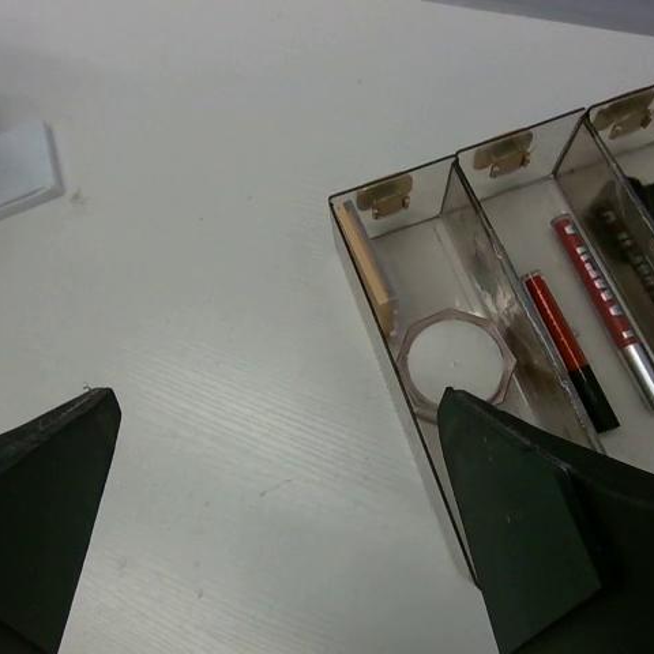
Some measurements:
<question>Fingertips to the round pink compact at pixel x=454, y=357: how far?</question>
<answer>19.1 centimetres</answer>
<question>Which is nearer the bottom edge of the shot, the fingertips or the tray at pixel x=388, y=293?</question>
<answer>the fingertips</answer>
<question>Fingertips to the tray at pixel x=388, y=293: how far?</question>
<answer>15.8 centimetres</answer>
